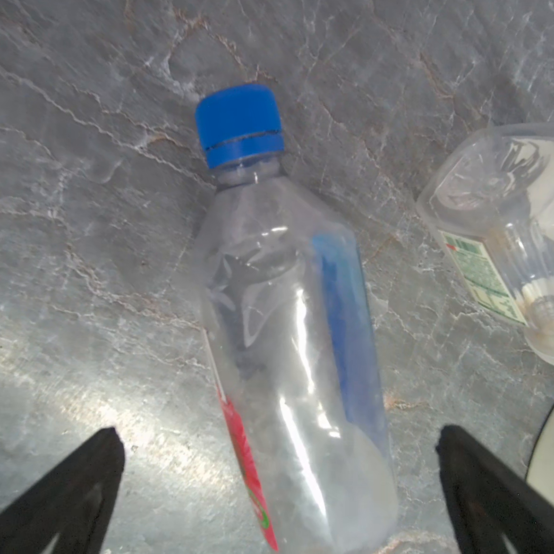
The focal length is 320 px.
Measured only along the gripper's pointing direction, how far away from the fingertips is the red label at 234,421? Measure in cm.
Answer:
Approx. 2.0 cm.
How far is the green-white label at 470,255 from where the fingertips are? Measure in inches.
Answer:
5.3 in, roughly.
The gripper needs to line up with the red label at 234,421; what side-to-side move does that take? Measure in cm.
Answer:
Around 1.3 cm left.
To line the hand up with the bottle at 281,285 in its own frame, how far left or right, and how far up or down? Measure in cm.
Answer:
The gripper should go 0.4 cm right and 3.6 cm up.
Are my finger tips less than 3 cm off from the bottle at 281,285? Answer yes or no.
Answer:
No
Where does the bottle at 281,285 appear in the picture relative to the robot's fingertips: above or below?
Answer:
The bottle at 281,285 appears above the robot's fingertips in the picture.
